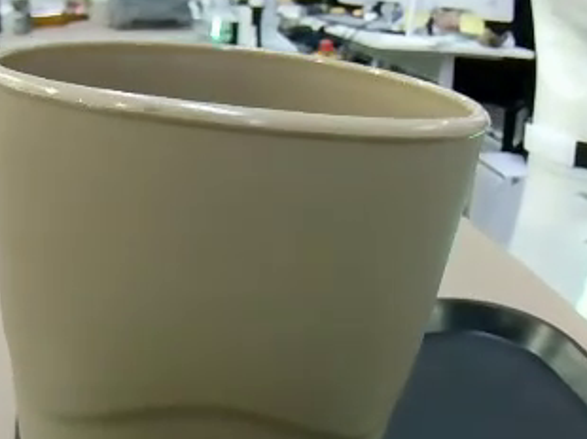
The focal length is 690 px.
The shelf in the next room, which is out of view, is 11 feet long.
1. Would you say the point at x=459, y=434 is behind the point at x=379, y=352, depth-wise, from the camera's view?
yes
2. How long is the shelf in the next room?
11 feet.
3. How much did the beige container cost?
The photo doesn't show what it cost, so I can't tell.
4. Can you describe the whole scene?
A smooth beige container with a rounded rim fills most of the view, standing on a light surface. A dark, round-edged object like a tray or plate is at the lower right. Behind it is a blurry room with cluttered work surfaces and a pale floor.
5. Which is the more faraway one, the point at x=447, y=288 or the point at x=72, y=101?
point at x=447, y=288
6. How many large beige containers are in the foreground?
Just one.
7. Can you tell how far the spot at x=220, y=379 is from the camera? (Unit: metres) Leave out the unit.
0.081
